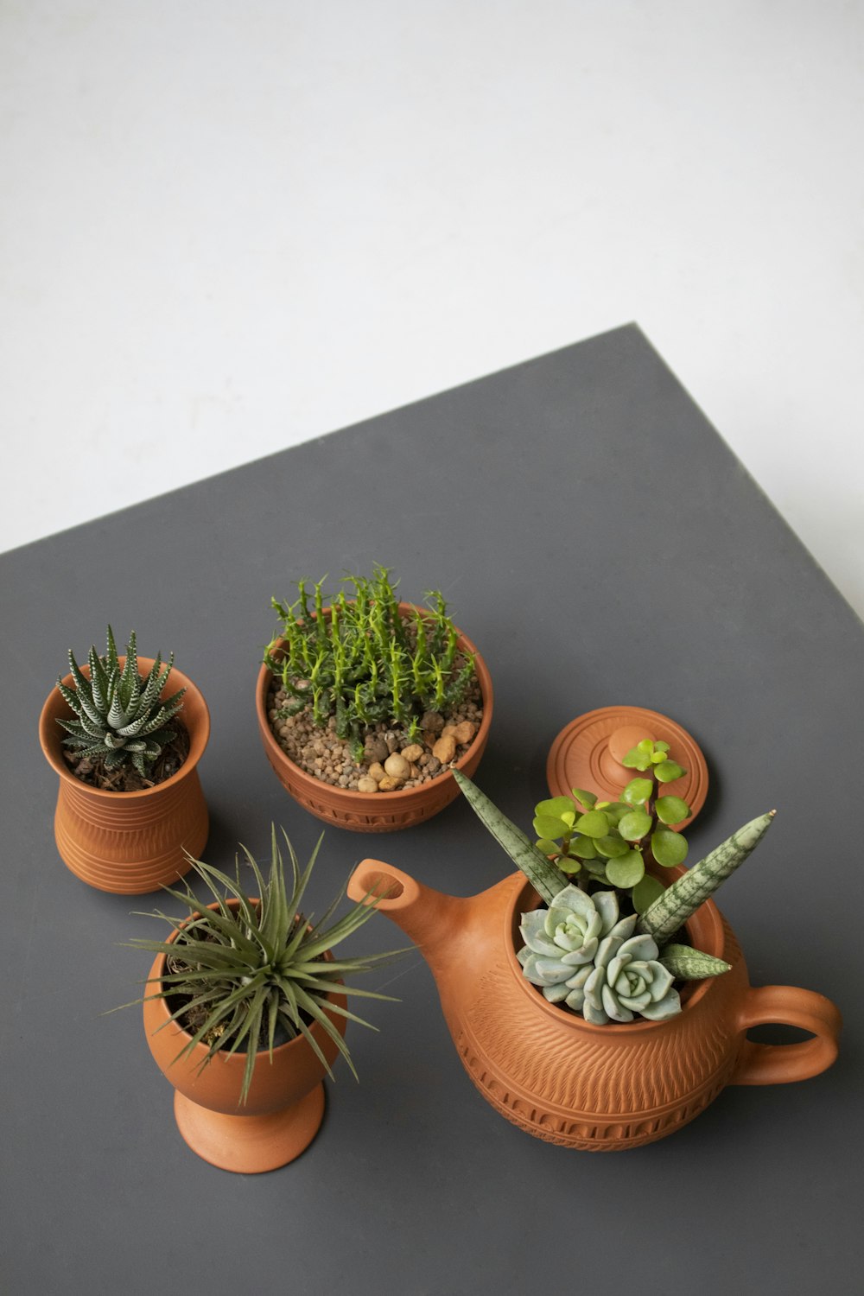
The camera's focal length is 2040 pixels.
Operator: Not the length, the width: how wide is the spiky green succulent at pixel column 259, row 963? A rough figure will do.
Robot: About 129 mm
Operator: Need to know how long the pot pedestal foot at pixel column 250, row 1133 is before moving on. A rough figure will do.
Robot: About 68 mm
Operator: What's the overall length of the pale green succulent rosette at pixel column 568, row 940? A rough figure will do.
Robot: About 55 mm
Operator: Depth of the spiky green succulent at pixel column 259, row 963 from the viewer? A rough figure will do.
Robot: About 952 mm
